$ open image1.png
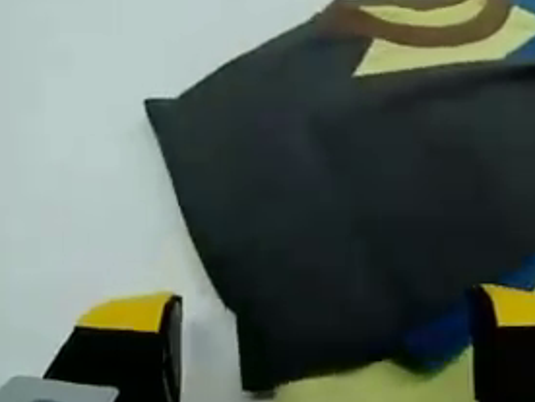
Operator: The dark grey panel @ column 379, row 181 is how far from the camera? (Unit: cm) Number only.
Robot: 16
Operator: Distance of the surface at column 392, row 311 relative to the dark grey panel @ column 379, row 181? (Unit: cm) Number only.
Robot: 6
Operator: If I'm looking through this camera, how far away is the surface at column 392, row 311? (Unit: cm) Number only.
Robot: 13
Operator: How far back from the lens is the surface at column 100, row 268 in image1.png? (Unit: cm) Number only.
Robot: 16
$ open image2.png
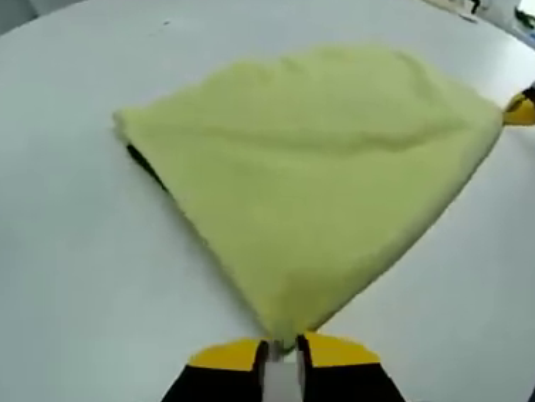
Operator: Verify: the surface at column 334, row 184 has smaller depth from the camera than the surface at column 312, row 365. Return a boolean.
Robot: False
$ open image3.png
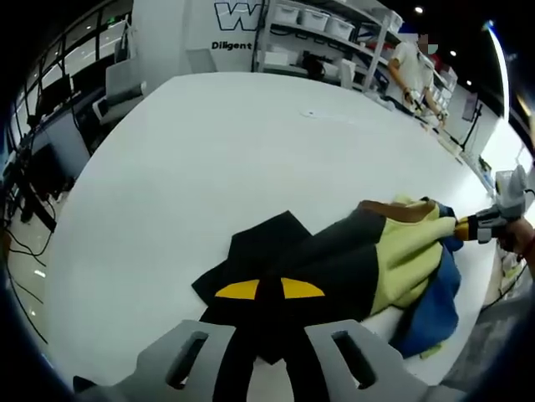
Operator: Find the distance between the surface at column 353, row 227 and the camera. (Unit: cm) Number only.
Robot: 15
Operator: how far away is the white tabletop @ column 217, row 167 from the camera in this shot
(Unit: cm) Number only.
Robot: 21
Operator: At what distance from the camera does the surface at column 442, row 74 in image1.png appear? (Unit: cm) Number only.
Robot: 19
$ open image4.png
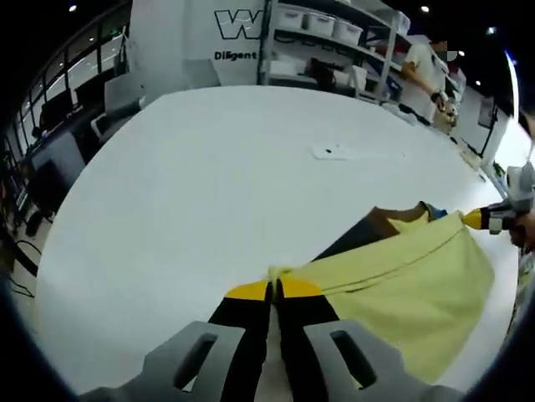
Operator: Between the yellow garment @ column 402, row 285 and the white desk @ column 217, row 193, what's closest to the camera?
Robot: yellow garment
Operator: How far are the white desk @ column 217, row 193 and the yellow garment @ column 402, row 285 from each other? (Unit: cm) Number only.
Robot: 21
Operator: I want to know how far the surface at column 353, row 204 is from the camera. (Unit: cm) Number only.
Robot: 19
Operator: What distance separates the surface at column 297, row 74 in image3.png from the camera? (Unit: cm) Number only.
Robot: 187
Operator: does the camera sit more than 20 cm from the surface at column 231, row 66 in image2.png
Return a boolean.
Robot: True
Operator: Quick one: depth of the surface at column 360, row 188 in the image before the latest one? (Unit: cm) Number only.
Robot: 23
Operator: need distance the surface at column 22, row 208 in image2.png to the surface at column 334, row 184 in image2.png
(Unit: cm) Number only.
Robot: 22
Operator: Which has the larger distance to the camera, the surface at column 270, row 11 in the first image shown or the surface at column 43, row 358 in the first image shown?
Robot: surface at column 270, row 11 in the first image shown
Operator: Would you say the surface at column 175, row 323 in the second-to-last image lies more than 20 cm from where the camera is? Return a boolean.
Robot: False
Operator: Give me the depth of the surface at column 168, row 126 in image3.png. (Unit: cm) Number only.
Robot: 28
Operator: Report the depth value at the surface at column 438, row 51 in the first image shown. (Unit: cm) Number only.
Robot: 21
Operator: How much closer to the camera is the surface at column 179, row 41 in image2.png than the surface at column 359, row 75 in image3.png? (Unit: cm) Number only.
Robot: 171
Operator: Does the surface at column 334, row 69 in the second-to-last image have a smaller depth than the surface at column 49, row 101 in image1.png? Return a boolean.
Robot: False
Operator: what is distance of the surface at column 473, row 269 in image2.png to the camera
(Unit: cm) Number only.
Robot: 15
